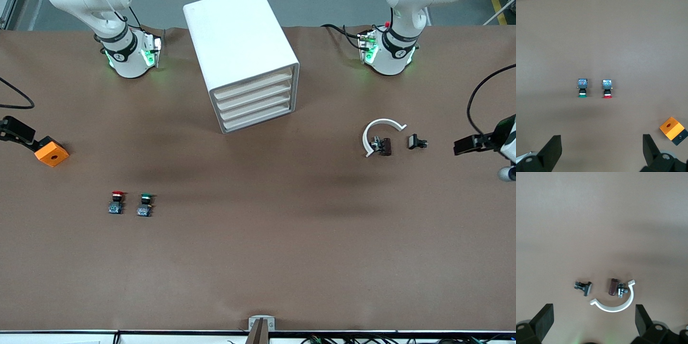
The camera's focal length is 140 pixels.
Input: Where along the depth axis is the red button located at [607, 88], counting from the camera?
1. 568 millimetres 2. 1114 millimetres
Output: 1.
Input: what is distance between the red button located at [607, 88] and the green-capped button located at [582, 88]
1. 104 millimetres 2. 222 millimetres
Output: 1.
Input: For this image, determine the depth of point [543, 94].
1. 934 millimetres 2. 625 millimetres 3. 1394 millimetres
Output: 2.
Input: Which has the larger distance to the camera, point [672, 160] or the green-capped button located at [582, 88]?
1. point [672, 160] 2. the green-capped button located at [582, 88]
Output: 2.
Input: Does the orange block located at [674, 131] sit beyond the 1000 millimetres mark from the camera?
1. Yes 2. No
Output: 2.
